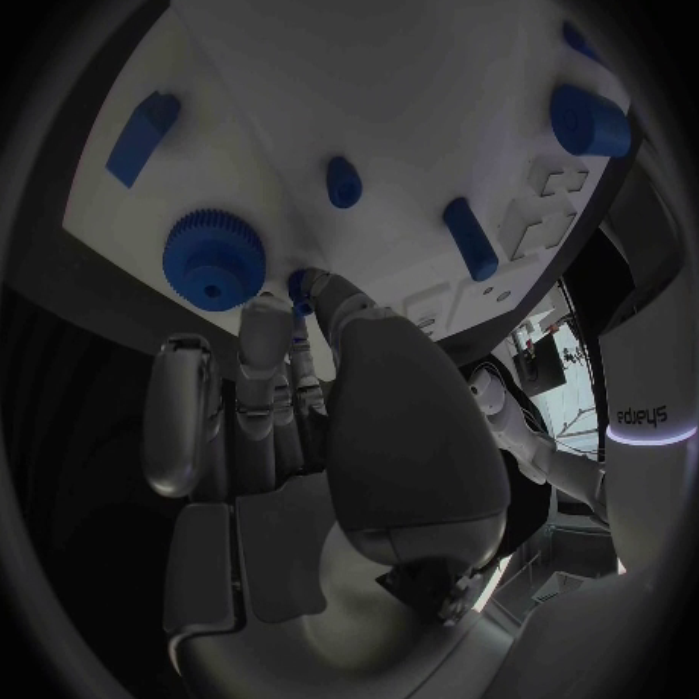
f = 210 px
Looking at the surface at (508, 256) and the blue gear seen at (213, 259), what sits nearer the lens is the blue gear seen at (213, 259).
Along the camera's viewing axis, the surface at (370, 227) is 0.101 m out.
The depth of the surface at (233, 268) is 0.092 m.
